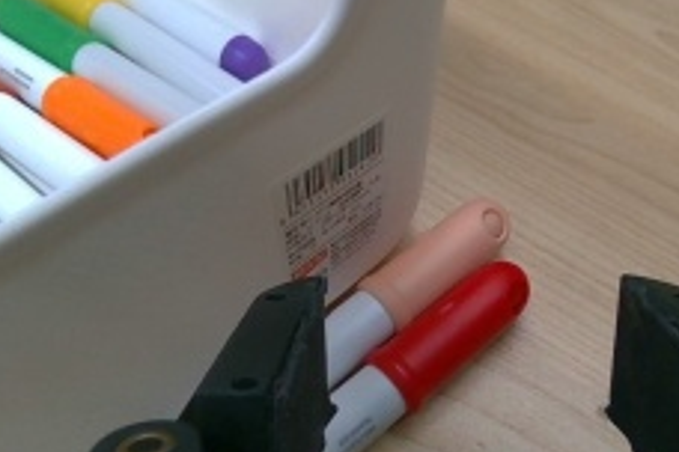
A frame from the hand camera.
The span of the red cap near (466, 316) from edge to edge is 0.6 inches.
